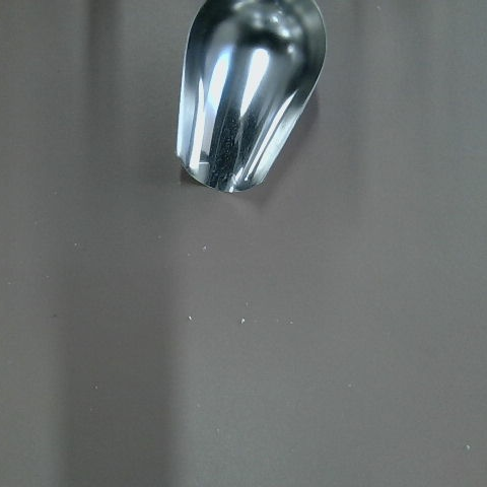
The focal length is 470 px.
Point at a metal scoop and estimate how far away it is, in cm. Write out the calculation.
Position in the image: (255, 51)
Edge pixels: (182, 87), (307, 99)
Span in pixels = sqrt((307 - 182)**2 + (99 - 87)**2) = 126 px
Actual span ~ 9.0 cm
Depth = focal length * actual span / span in pixels = 470 * 9.0 / 126 = 33.6 cm
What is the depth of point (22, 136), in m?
0.374
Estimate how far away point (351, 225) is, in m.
0.358
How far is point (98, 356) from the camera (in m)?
0.367
